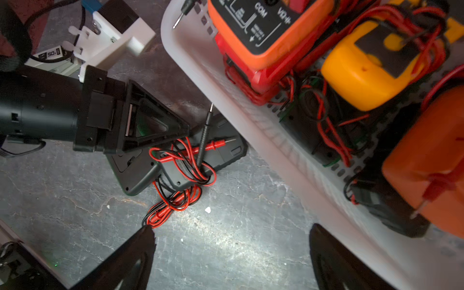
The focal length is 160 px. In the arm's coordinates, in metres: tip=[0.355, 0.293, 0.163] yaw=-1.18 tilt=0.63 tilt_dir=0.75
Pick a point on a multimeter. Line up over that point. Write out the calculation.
Multimeter: at (226, 148)
Spot straight below the gripper: (255, 192)
Gap right in the picture ≈ -0.033 m
Gap up in the picture ≈ 0.058 m
Picture right, in the arm's axes = (cos(yaw), sin(yaw)) = (cos(-1.18), sin(-1.18)) = (0.381, -0.925)
Picture up, in the arm's axes = (-sin(yaw), cos(yaw)) = (0.925, 0.381)
Move = gap right × picture right + gap up × picture up = -0.033 × (0.381, -0.925) + 0.058 × (0.925, 0.381) = (0.041, 0.053) m
Goal = tip + move = (0.355, 0.293) + (0.041, 0.053) = (0.396, 0.346) m
Length of the move = √(0.041² + 0.053²) = 0.067 m
Lined up before moving (within 0.02 m)? 0.067 ≥ 0.02, so no
